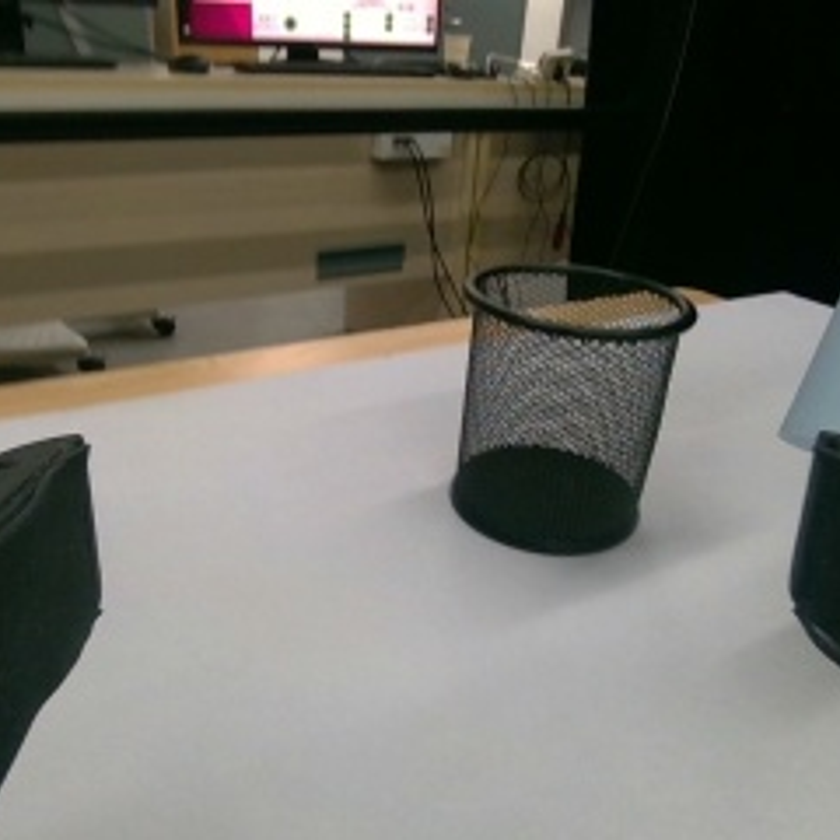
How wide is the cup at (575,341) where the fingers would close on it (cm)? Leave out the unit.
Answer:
8
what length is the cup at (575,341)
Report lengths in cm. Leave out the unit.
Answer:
12
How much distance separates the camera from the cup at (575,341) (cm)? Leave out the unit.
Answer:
27
